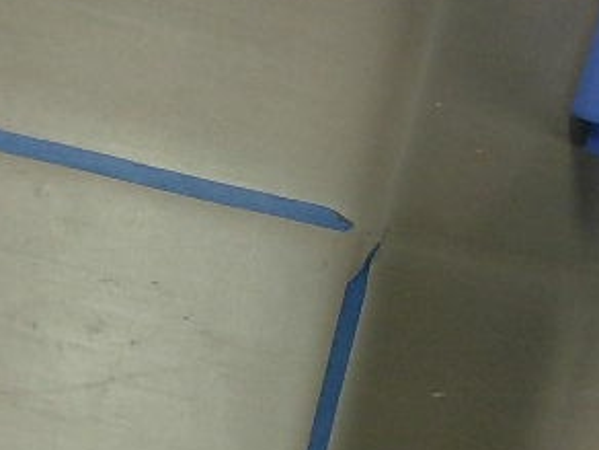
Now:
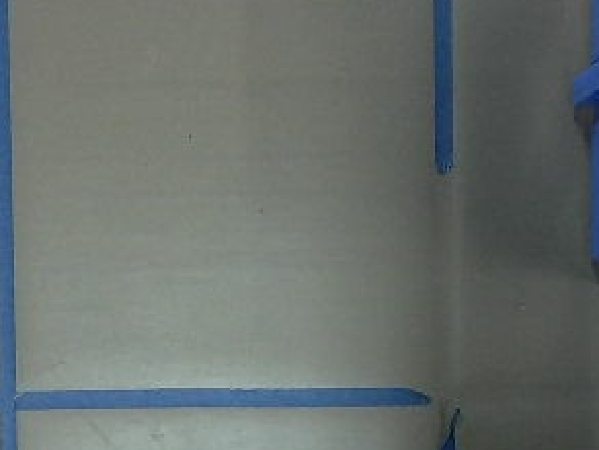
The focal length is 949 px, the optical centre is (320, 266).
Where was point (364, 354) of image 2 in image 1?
[292, 159]
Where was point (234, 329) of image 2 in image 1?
[153, 95]
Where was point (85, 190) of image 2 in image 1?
out of view
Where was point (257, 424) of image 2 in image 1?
[156, 207]
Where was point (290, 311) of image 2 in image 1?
[220, 89]
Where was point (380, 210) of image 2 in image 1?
out of view
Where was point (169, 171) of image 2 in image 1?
out of view
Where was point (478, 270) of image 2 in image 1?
[443, 95]
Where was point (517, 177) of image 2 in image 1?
out of view
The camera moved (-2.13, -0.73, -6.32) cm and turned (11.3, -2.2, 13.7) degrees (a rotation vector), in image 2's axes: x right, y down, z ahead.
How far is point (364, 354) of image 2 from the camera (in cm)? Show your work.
Match in image 1: (292, 159)
Lens distortion: small
Corrected for the turn = (292, 159) rotated by (-11.3, 2.2, -13.7) degrees = (326, 350)
Disparity in x = 326 - 364 = -38 px
Pixels from centre = 326 - 320 = 6 px
Depth = (focal length * move right - pixels from centre * move ahead) / disparity = (949 * (-2.13) - 6 * (-6.32)) / (-38) = (-2021.37 - (-37.92)) / (-38) = -1983.45 / (-38) = 52.2 cm
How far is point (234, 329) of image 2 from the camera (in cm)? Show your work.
Match in image 1: (153, 95)
Lens distortion: small
Corrected for the turn = (153, 95) rotated by (-11.3, 2.2, -13.7) degrees = (179, 322)
Disparity in x = 179 - 234 = -55 px
Pixels from centre = 179 - 320 = -141 px
Depth = (focal length * move right - pixels from centre * move ahead) / disparity = (949 * (-2.13) - (-141) * (-6.32)) / (-55) = (-2021.37 - 891.12) / (-55) = -2912.49 / (-55) = 53.0 cm
